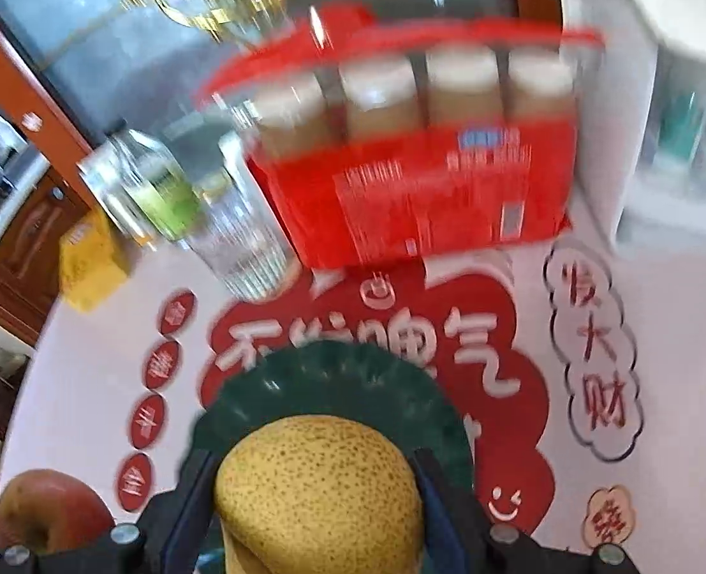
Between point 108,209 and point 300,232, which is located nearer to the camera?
point 300,232

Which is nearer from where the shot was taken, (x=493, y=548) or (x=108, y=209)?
(x=493, y=548)

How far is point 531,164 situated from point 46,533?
0.39 meters

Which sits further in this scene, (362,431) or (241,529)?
(362,431)

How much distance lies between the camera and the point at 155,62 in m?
0.40

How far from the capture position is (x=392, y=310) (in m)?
0.37

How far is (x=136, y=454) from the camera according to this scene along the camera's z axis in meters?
0.33

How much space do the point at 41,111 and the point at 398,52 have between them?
504mm

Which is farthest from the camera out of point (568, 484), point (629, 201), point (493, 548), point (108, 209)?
point (108, 209)

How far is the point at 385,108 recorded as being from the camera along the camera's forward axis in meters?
0.27

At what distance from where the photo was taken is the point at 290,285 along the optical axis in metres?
0.41

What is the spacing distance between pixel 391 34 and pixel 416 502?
0.29 m

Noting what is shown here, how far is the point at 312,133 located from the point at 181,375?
274mm

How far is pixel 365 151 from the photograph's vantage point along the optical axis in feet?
0.92

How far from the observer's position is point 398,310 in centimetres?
36.5

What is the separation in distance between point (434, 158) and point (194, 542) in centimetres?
28.7

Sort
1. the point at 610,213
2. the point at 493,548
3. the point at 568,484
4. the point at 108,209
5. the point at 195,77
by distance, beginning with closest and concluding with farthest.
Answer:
the point at 493,548
the point at 568,484
the point at 610,213
the point at 195,77
the point at 108,209

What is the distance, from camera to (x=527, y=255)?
37.1 cm

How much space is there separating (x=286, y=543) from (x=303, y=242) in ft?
1.02

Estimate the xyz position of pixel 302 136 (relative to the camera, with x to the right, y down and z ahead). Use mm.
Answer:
(-35, -113, 275)

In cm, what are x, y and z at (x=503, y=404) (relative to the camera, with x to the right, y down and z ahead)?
(12.5, 9.1, 29.1)

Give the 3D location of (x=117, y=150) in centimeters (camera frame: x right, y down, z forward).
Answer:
(-27.2, -17.6, 38.5)

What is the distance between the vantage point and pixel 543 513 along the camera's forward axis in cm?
23.2
